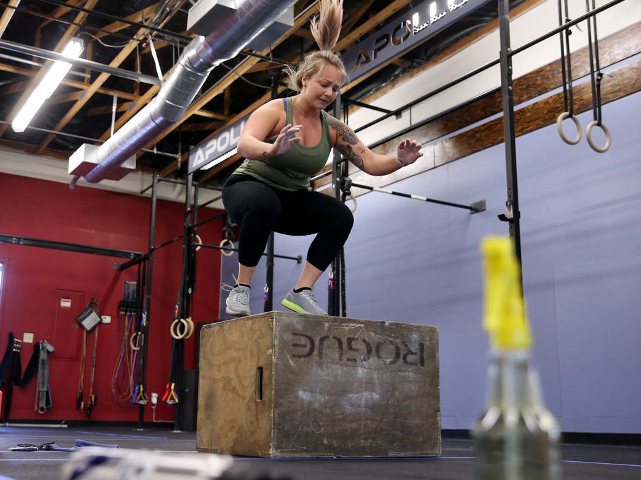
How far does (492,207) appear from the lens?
224 inches

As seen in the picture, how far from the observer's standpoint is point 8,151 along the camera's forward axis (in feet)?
28.0

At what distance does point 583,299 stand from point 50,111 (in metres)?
6.15

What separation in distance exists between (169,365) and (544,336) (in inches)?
214

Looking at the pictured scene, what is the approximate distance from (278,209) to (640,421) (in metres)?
3.06

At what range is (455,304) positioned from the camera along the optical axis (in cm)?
587

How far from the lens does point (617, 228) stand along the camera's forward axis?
469cm

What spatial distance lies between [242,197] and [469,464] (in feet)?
3.99

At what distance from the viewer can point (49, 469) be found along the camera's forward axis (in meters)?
1.58

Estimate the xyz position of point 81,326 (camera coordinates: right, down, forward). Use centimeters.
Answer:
(-298, 108, 857)

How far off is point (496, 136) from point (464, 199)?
59 cm

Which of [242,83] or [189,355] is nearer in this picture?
[242,83]

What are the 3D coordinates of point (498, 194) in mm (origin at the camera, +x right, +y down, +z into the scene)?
(1444, -373, 5656)

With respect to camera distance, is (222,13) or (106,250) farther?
(106,250)

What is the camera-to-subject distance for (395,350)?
8.19 ft

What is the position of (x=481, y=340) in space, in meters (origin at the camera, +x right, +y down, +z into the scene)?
(1.30, 0.81, 5.62)

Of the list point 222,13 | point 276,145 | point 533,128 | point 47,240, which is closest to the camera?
point 276,145

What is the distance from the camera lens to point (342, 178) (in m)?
5.19

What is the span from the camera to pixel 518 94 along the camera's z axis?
18.6ft

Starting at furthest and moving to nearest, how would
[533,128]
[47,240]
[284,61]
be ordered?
[47,240] → [284,61] → [533,128]

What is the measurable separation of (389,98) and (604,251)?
304 cm

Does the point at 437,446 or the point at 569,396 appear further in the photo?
the point at 569,396

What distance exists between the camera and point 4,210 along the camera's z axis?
329 inches
